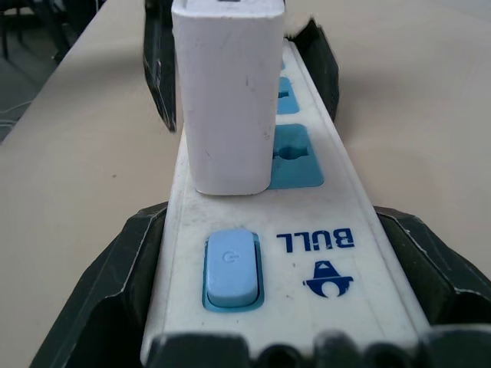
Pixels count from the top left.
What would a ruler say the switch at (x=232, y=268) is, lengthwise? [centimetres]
Approximately 1.8 centimetres.
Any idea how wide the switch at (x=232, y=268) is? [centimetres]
Just about 1.1 centimetres.
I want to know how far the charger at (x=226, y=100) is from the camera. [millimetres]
It's 68 millimetres away.
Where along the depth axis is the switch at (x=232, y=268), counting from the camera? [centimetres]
About 6.7 centimetres.
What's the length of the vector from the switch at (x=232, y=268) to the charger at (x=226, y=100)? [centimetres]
~3.8 centimetres
